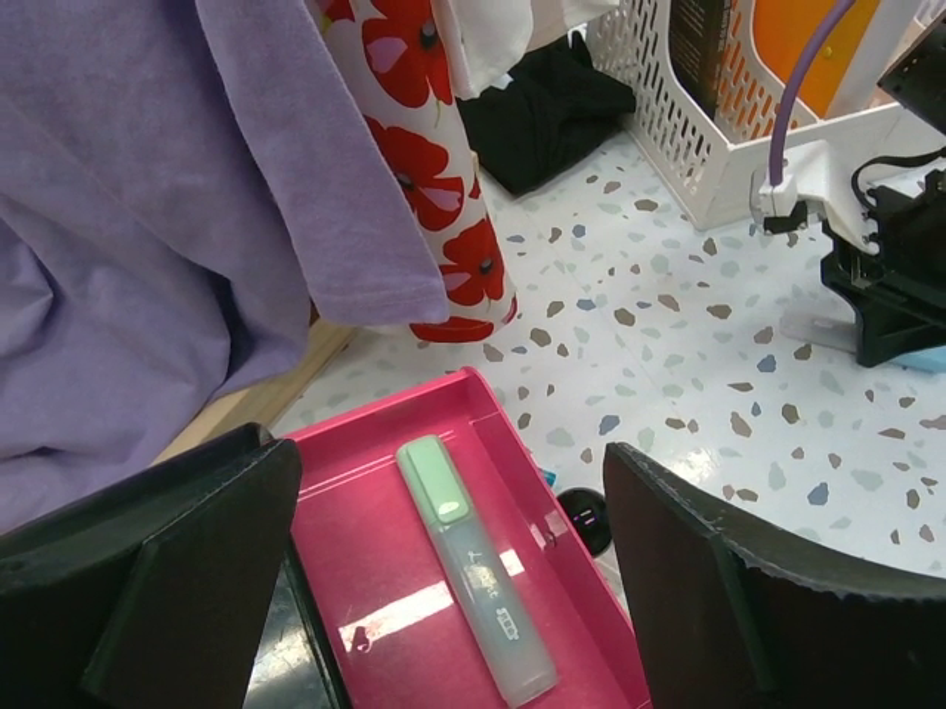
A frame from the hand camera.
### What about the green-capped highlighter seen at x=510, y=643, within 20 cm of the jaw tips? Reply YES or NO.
YES

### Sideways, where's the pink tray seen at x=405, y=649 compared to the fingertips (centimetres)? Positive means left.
2.3

